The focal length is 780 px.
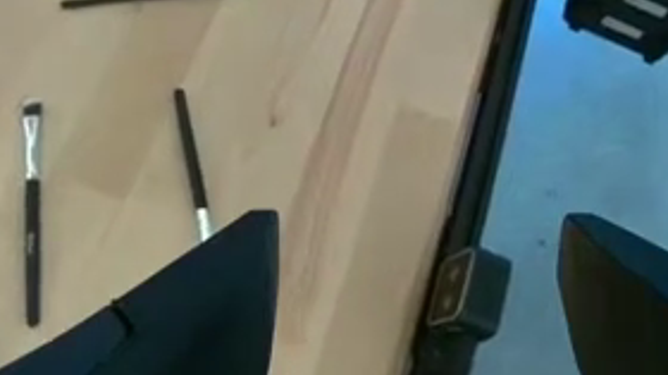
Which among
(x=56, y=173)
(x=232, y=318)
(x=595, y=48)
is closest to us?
(x=232, y=318)

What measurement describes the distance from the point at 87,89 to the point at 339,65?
0.169m

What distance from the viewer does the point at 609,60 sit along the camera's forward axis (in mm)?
1683

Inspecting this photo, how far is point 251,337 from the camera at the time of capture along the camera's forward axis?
90mm

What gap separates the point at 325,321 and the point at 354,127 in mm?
130

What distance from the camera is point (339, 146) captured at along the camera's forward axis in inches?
20.18

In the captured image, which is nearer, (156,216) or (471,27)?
(156,216)

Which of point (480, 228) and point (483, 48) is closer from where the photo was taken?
point (480, 228)

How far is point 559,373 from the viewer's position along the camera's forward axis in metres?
1.407

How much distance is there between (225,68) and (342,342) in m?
0.193

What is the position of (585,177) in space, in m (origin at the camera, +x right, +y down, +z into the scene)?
(0.509, -0.021, 1.560)

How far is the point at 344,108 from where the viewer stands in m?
0.524

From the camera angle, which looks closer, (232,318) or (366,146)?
(232,318)

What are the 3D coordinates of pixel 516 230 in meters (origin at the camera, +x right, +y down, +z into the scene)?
(0.347, 0.079, 1.481)

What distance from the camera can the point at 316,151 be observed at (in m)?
0.508

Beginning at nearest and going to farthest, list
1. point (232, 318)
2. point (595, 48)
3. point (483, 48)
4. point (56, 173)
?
point (232, 318) → point (56, 173) → point (483, 48) → point (595, 48)

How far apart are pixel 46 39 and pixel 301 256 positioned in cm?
21.4

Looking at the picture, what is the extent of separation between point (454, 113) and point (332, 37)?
0.334ft

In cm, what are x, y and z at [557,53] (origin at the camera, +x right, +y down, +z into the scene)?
(48.6, -29.2, 165.5)

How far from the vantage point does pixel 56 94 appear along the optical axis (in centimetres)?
47.8

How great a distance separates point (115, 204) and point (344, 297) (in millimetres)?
148

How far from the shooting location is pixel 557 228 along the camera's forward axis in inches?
59.23

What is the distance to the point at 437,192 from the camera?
520mm
